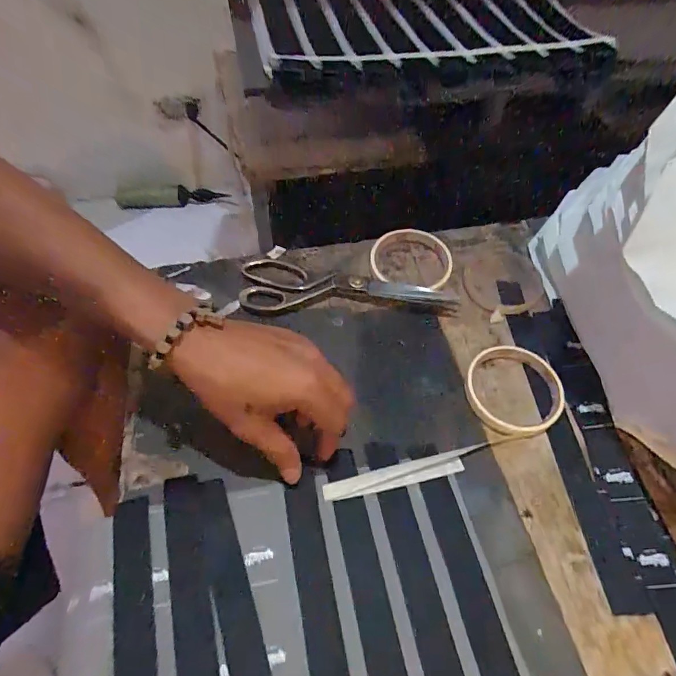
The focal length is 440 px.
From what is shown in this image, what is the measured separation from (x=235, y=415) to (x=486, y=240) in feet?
1.254

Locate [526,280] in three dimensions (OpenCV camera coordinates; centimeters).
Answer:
(20.5, -6.2, 48.1)

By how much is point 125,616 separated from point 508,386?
352 millimetres

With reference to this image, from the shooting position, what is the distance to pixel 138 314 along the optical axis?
28.4 cm

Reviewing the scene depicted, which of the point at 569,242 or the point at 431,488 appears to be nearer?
the point at 431,488

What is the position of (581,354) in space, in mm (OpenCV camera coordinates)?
(236, 16, 428)

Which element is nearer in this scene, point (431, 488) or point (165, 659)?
point (165, 659)

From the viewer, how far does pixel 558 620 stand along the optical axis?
310 millimetres

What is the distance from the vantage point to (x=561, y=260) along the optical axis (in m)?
0.478

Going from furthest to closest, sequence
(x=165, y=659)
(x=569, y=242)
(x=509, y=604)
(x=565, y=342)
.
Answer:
(x=569, y=242), (x=565, y=342), (x=509, y=604), (x=165, y=659)

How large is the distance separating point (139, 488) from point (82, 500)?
0.498 metres

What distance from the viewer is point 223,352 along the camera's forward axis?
0.293 meters

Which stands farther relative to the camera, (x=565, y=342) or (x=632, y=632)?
(x=565, y=342)

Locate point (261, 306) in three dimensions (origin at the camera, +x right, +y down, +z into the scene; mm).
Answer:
(-78, -32, 453)

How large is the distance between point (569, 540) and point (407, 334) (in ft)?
0.734

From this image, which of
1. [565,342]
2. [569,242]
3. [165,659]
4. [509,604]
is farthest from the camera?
[569,242]

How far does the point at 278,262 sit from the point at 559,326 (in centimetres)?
30.0

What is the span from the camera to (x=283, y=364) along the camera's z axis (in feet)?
1.004

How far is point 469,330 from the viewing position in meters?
0.454

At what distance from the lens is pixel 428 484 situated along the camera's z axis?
35.9 centimetres

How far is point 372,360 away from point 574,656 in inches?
10.65

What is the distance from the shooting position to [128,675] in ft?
0.895

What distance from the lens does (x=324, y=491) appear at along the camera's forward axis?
349mm
